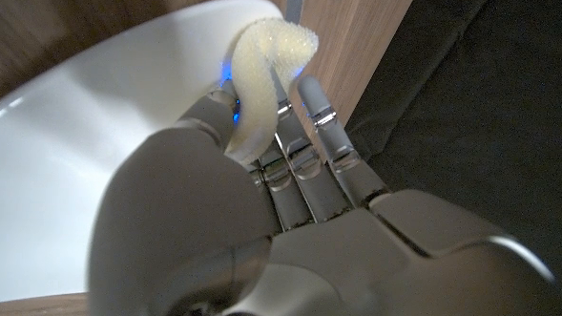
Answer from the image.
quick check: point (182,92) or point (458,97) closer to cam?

Point (182,92).

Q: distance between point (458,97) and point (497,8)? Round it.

12 cm.

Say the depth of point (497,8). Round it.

30 cm.

